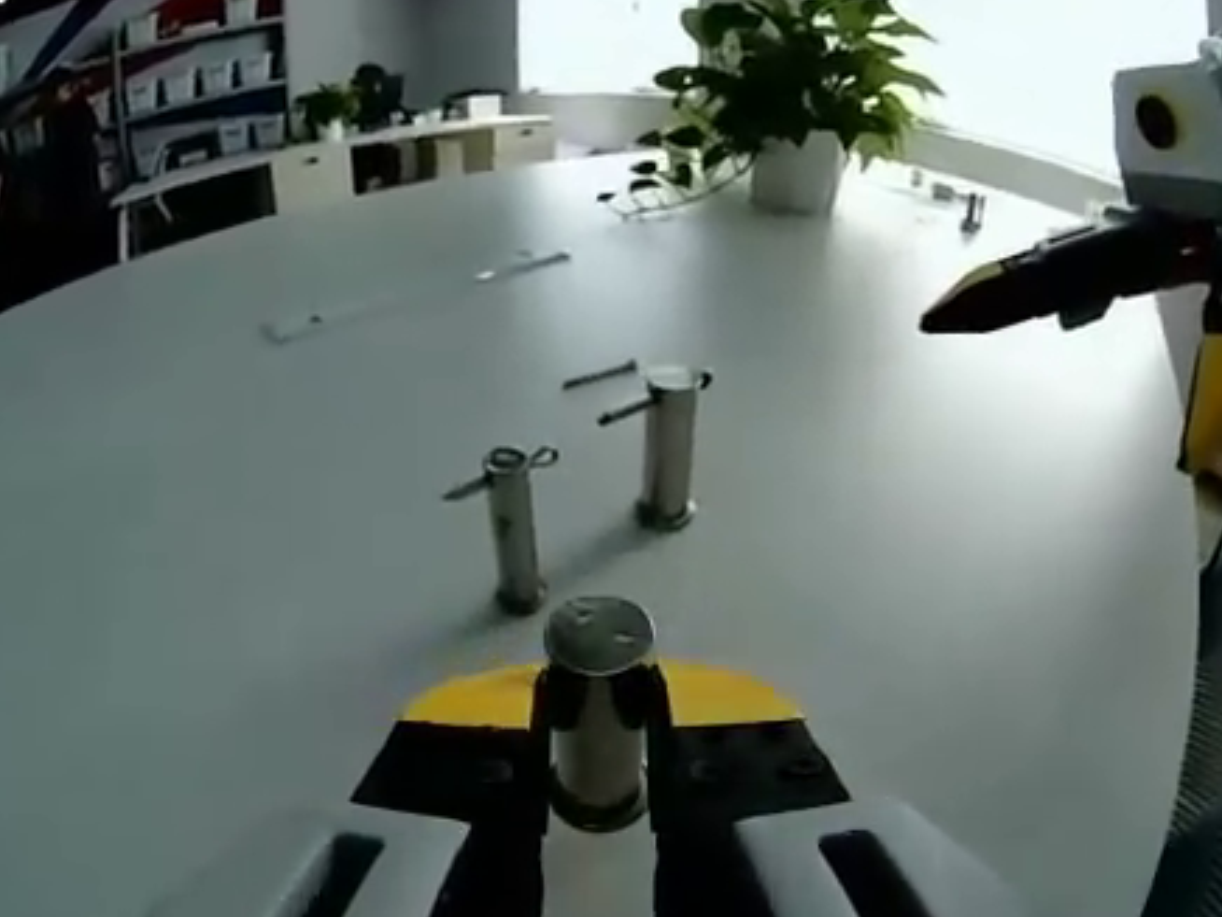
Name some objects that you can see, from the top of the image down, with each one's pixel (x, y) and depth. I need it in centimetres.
white storage bin: [177, 85]; 339.5 cm
green potted plant: [326, 110]; 271.8 cm
white cabinet: [514, 147]; 308.2 cm
white cabinet: [312, 175]; 243.0 cm
clear plastic ruler: [306, 323]; 43.9 cm

